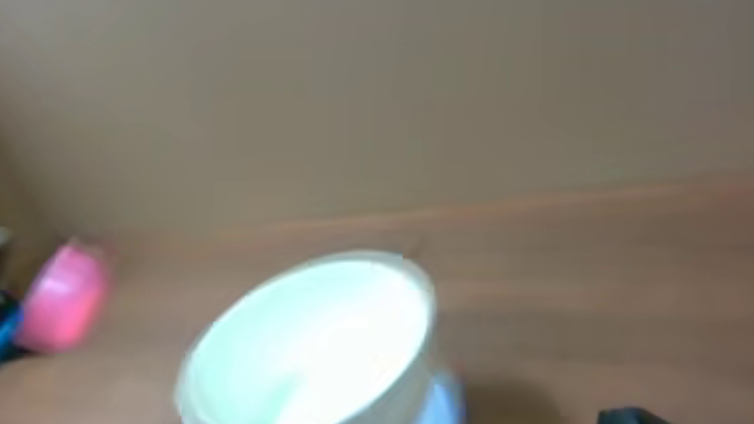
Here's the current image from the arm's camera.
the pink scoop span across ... 4.8 cm
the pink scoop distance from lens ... 43.4 cm
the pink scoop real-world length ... 7.2 cm
